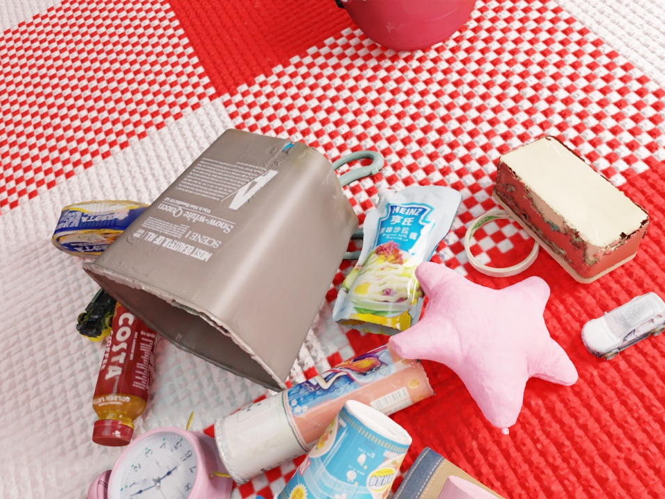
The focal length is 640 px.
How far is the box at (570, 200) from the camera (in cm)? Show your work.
Edge pixels: (512, 150), (626, 262)
True size ≈ 17.6 cm
Size in the image = √((626 − 512)² + (262 − 150)²) = 160 px
Depth = focal length × true size / size in the image = 640 × 17.6 / 160 = 70.4 cm
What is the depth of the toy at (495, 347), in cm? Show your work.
Edge pixels: (416, 268), (575, 383)
True size ≈ 19.2 cm
Size in the image = √((575 − 416)² + (383 − 268)²) = 196 px
Depth = focal length × true size / size in the image = 640 × 19.2 / 196 = 62.7 cm
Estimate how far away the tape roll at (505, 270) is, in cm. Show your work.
Edge pixels: (472, 221), (524, 270)
True size ≈ 8.3 cm
Size in the image = √((524 − 472)² + (270 − 221)²) = 71 px
Depth = focal length × true size / size in the image = 640 × 8.3 / 71 = 74.8 cm
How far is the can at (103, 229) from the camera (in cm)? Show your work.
Edge pixels: (61, 210), (145, 209)
True size ≈ 11.2 cm
Size in the image = √((145 − 61)² + (210 − 209)²) = 84 px
Depth = focal length × true size / size in the image = 640 × 11.2 / 84 = 85.3 cm
